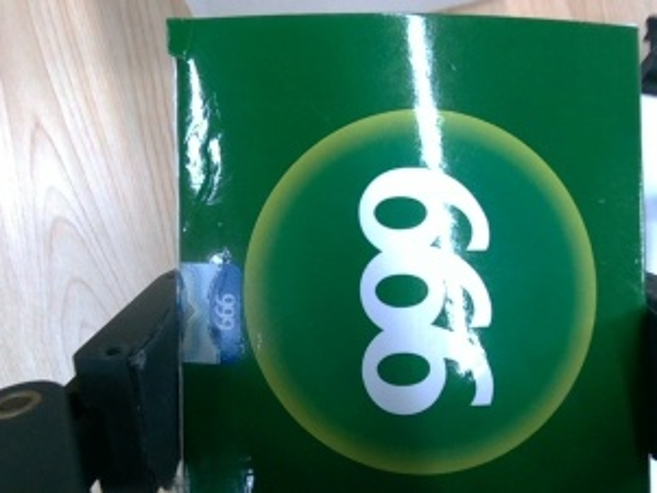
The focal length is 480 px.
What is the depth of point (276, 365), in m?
0.076
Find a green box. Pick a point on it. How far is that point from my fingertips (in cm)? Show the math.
Where the fingertips would meet: at (403, 289), depth ≈ 11.2 cm
Green box: at (409, 147), depth ≈ 7.6 cm
Ahead = object depth − fingertip depth = 7.6 − 11.2 = -3.6 cm
Right of the fingertips ≈ -0.2 cm
Down from the fingertips ≈ -2.5 cm
Straight-line distance = √(ahead² + right² + down²) = √((-3.6)² + (-0.2)² + (-2.5)²) = 4.4 cm
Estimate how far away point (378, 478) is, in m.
0.076
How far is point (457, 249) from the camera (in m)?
0.077
